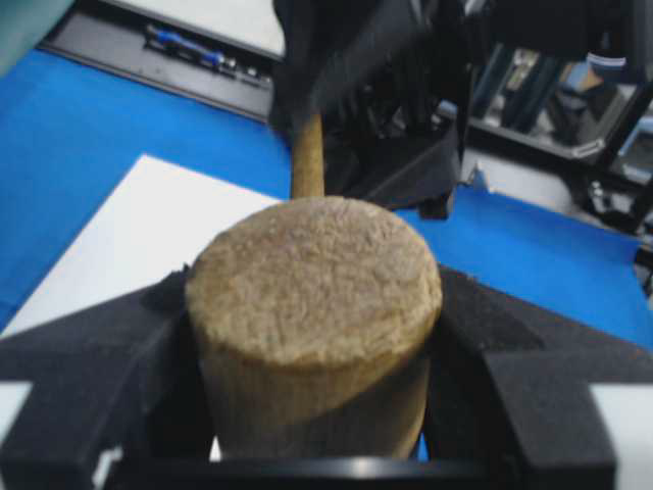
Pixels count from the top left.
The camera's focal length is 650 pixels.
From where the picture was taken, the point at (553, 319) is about 0.106 m away.
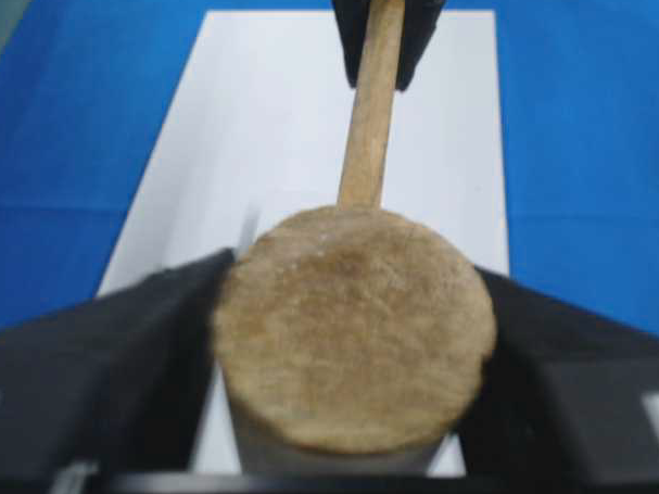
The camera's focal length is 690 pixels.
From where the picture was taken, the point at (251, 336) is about 0.096 m away.
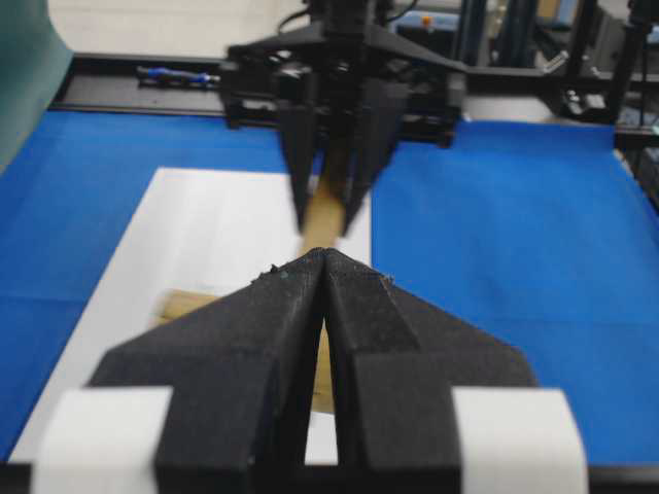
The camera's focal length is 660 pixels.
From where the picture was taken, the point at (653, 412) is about 0.088 m away.
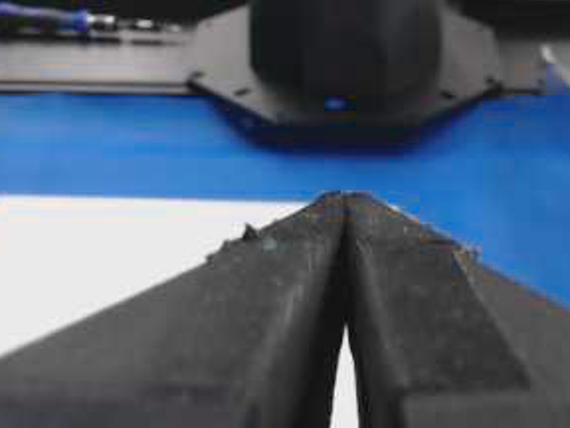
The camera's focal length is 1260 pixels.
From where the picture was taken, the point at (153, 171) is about 0.729 m away.
